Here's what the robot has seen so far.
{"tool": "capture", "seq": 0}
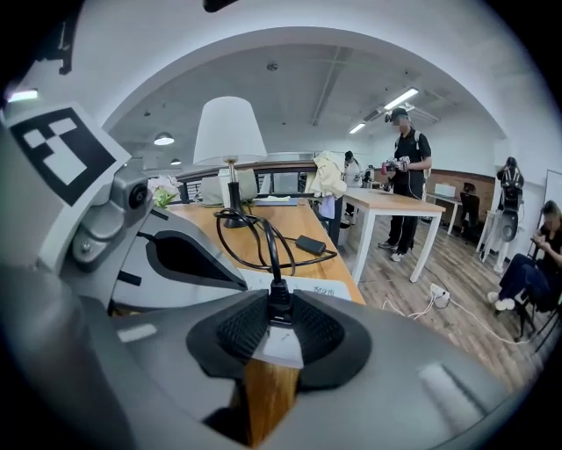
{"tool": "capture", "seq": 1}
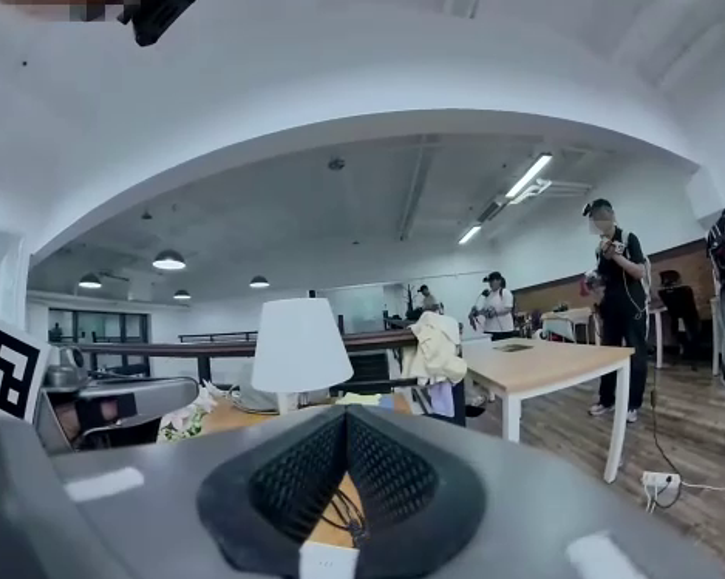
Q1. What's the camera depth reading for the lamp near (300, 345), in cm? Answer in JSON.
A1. {"value_cm": 40.0}

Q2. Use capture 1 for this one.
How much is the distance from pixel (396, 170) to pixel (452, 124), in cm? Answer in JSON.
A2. {"value_cm": 249.7}

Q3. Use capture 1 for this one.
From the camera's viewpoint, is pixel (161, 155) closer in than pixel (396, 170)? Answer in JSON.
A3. {"value": true}

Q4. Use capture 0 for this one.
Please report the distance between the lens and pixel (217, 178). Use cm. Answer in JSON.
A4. {"value_cm": 69.0}

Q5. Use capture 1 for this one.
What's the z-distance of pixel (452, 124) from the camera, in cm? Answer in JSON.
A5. {"value_cm": 117.7}

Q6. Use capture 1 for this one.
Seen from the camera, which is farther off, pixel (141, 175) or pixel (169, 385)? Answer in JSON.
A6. {"value": "pixel (141, 175)"}

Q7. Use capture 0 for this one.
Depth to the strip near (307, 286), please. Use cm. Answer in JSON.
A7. {"value_cm": 13.6}

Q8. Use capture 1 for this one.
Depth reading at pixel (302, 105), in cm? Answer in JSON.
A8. {"value_cm": 113.7}

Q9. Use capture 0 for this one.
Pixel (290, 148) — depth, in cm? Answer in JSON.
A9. {"value_cm": 488.7}

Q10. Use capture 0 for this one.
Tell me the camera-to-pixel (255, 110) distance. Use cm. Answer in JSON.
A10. {"value_cm": 347.9}

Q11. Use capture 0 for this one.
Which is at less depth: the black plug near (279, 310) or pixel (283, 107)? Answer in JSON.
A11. {"value": "black plug near (279, 310)"}

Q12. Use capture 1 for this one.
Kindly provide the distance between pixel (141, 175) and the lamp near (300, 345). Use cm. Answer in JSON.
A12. {"value_cm": 191.2}

